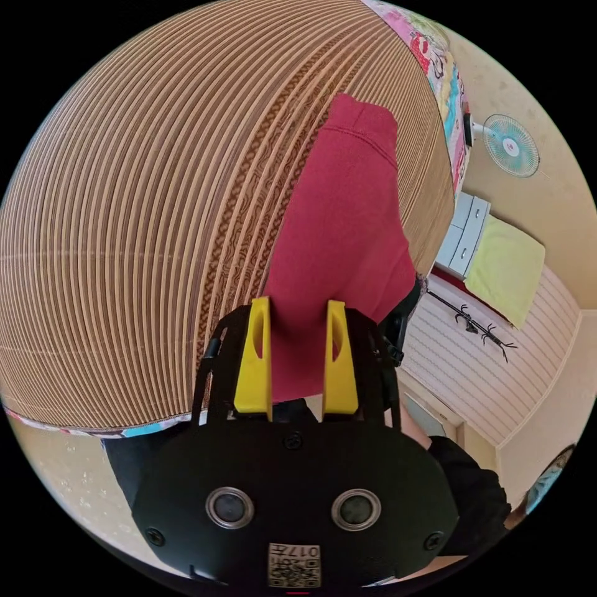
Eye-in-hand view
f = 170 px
Input: Which of these two is further from the camera: point (163,243), point (262,225)?
Output: point (262,225)
Input: Distance between point (267,255) and point (163,243) please
[centimetres]
Output: 9.8
Input: Is point (455,314) more in the foreground than point (267,255)?
Output: No
Input: Check whether the distance from the camera to point (167,251) is below 9 cm.
Output: No
Input: What depth would a depth sensor at the camera report for point (260,257) in centimetres?
Output: 16.8
Input: Estimate the distance between the camera and point (416,411). [centimetres]
Output: 156.3
Input: For the log: distance between point (455,314) and point (260,257) in centimetres?
Output: 254.2
Input: Could you work out the distance between point (167,251) and point (416,411) in centimetres?
Output: 243.1
